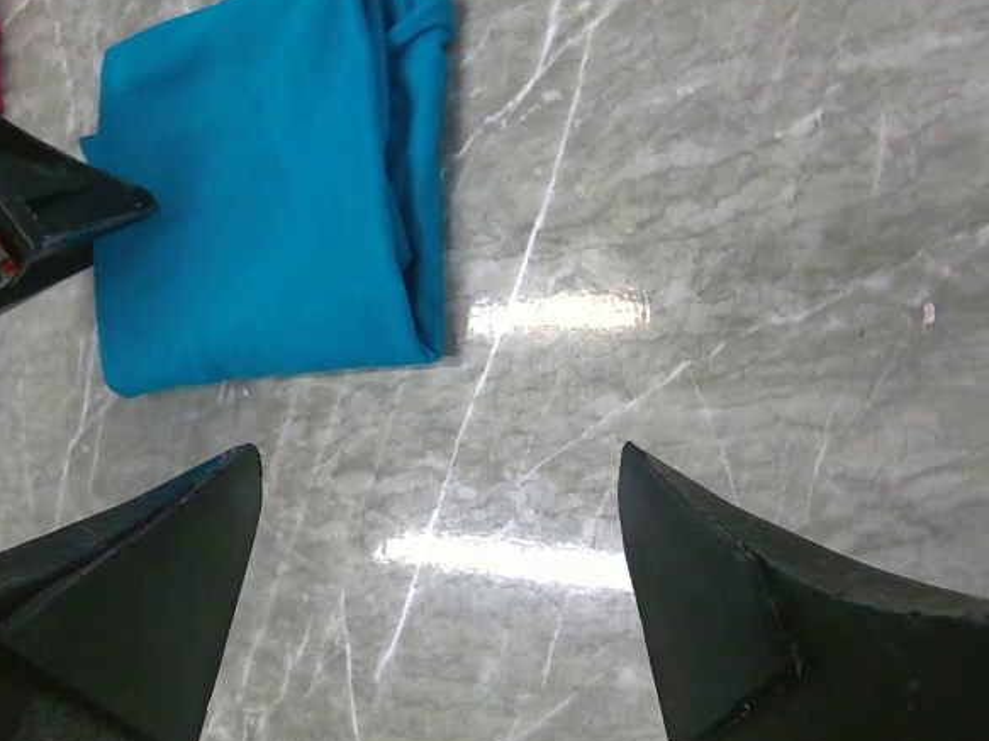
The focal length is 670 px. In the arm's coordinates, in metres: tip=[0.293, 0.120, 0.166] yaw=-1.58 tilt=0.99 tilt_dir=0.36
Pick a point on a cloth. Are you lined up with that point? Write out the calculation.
Cloth: at (273, 112)
Where the gripper would land if lowered straight down: (627, 432)
Error right in the image ≈ -0.173 m
Error up in the image ≈ 0.161 m
Image right, in the arm's axes = (cos(yaw), sin(yaw)) = (cos(-1.58), sin(-1.58)) = (-0.009, -1.000)
Image up, in the arm's axes = (-sin(yaw), cos(yaw)) = (1.000, -0.009)
Move = error right * image right + error up * image up = -0.173 * (-0.009, -1.000) + 0.161 * (1.000, -0.009) = (0.163, 0.172) m
New position = tip + move = (0.293, 0.120) + (0.163, 0.172) = (0.456, 0.292) m
Length of the move = sqrt(0.163^2 + 0.172^2) = 0.237 m
Lined up (within 0.02 m)? 0.237 >= 0.02, so no
